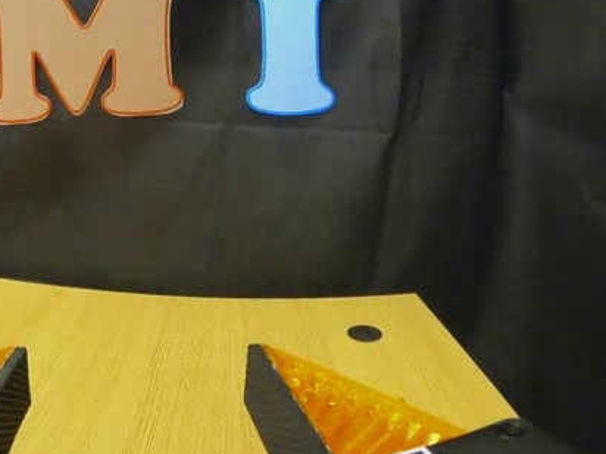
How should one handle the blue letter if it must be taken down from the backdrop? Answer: Hold it by its edges and detach it slowly to avoid bending it or pulling on the cloth.
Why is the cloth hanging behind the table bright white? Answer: The cloth is actually black.
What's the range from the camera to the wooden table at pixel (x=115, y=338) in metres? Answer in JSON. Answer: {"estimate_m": 0.666}
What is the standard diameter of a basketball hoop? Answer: 18 inches, or about 46 centimetres.
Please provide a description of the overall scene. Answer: A light wooden tabletop with a dark round spot stands in front of a black cloth backdrop. Parts of a large brown letter and a blue letter are visible against the cloth. Gripper parts with orange, translucent-looking surfaces extend into the lower edge of the view.
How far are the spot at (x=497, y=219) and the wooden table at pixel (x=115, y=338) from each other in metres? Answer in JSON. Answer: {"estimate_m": 0.872}
